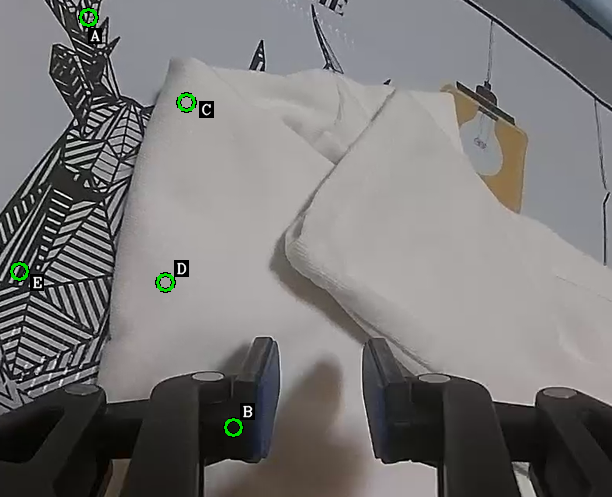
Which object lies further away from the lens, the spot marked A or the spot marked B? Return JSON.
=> {"result": "spot marked A"}
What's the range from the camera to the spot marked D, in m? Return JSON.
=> {"result_m": 0.178}
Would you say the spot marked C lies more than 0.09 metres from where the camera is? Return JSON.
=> {"result": true}
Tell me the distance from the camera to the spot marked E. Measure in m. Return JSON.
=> {"result_m": 0.171}
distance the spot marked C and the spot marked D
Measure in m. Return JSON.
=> {"result_m": 0.061}
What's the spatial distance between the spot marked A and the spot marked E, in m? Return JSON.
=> {"result_m": 0.110}
